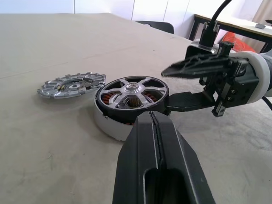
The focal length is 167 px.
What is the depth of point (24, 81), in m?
0.233
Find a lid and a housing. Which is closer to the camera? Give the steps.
Lid: at (72, 84), depth ≈ 22.4 cm
Housing: at (111, 123), depth ≈ 16.4 cm
Compare the depths: 16.4 < 22.4
Closer: housing
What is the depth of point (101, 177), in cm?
13.7
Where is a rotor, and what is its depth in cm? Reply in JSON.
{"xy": [132, 92], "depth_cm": 18.2}
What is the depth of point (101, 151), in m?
0.158
